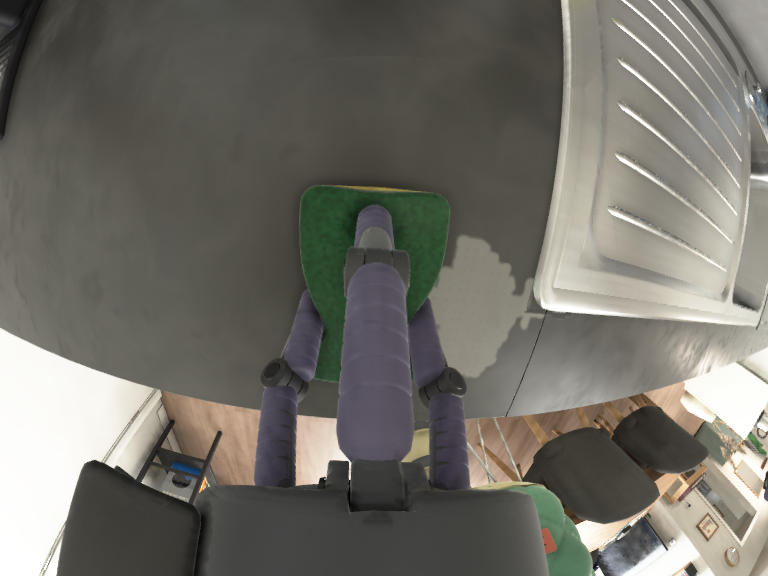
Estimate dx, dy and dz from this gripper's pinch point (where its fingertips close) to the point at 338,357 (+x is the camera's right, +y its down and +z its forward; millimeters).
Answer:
(-15, 31, 5)

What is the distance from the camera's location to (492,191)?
160mm

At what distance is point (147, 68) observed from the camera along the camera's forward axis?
10.7 centimetres

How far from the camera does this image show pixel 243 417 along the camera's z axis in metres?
1.231

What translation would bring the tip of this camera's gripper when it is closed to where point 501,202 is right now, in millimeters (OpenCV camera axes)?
(77, -53, 31)

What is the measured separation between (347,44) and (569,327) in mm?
246

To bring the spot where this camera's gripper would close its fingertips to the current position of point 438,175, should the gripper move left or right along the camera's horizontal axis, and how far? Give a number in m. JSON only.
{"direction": "right", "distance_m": 0.037}

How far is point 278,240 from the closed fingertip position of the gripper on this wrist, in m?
0.064

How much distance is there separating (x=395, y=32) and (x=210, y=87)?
0.110 metres

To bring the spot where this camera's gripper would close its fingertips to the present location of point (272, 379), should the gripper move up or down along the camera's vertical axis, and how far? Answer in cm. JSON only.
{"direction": "down", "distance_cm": 3.3}

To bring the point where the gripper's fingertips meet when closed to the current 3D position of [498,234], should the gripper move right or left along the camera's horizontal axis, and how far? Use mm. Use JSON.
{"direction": "right", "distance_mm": 76}

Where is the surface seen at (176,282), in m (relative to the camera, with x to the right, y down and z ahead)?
(-0.131, -0.003, 0.155)

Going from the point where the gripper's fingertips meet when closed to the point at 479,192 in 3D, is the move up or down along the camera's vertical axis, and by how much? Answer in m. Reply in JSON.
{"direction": "up", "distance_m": 0.057}

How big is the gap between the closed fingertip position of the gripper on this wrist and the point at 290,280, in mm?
58

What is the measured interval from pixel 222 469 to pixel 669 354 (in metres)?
2.001

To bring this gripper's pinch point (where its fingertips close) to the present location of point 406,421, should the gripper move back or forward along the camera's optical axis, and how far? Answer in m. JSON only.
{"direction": "back", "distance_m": 0.085}

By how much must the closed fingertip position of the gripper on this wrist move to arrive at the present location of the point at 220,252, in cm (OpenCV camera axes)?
(-8.9, -2.2, 2.3)

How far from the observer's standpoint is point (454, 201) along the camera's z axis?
0.160 meters

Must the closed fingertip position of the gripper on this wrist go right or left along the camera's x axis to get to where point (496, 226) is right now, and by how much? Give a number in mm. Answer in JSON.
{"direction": "right", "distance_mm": 75}

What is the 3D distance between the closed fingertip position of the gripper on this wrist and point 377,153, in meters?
0.075
